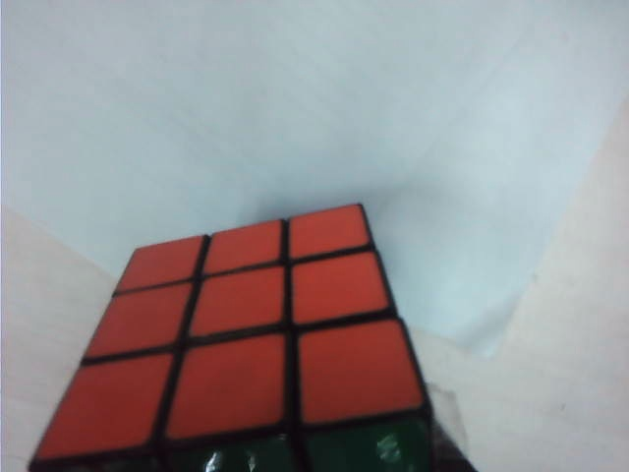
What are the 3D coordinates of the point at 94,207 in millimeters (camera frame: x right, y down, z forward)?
(-70, -8, 139)

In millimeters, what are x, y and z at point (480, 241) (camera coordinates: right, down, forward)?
(46, 2, 128)

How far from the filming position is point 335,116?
0.393 feet

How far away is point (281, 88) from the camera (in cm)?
11.9

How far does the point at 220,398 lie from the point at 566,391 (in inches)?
4.82

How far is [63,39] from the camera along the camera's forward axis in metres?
0.121

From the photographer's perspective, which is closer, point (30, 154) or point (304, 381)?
point (304, 381)

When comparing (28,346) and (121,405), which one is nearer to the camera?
(121,405)

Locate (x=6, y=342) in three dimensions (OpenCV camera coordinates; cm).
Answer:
(-11.6, 4.0, 16.5)

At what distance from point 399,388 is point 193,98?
0.094 meters

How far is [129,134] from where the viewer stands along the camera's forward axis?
12.9cm

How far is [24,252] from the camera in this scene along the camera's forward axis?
0.489 feet

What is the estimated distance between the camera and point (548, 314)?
5.31 inches

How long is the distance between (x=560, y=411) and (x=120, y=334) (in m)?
0.138

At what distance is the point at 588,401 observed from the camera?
0.145 meters

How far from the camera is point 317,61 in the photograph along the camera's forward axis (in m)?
0.115

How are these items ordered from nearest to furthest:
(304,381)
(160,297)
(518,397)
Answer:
1. (304,381)
2. (160,297)
3. (518,397)

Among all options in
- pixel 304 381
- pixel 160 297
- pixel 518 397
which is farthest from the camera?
pixel 518 397

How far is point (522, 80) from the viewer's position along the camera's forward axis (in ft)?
0.364

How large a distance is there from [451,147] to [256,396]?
0.270ft

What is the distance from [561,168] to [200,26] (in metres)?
0.101

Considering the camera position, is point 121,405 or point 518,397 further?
point 518,397
